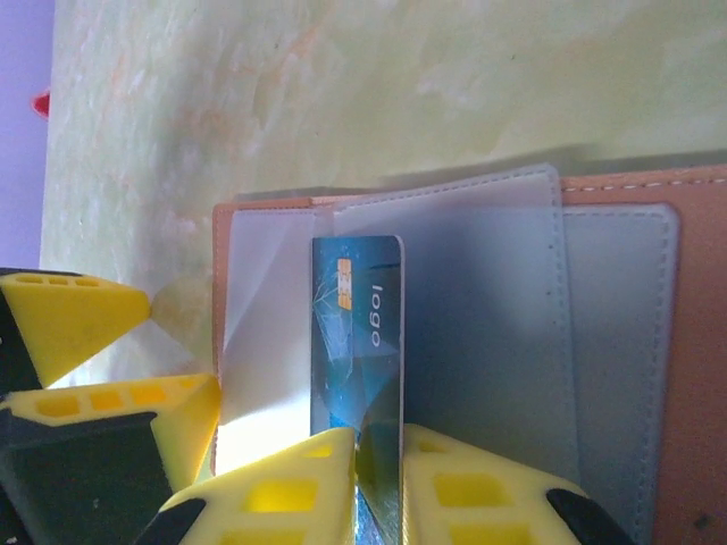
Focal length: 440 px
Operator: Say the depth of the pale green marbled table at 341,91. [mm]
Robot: 128 mm.
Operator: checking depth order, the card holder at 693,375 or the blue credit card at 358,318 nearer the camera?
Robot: The card holder.
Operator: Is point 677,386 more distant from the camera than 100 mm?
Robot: Nope.
